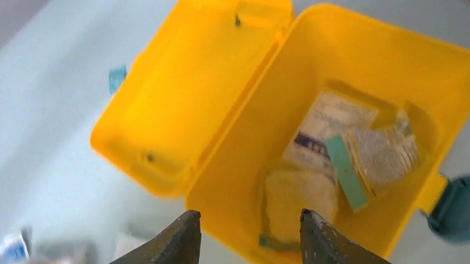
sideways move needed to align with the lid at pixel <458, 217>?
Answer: right by 13.6 cm
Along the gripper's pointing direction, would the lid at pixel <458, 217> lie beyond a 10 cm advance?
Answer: no
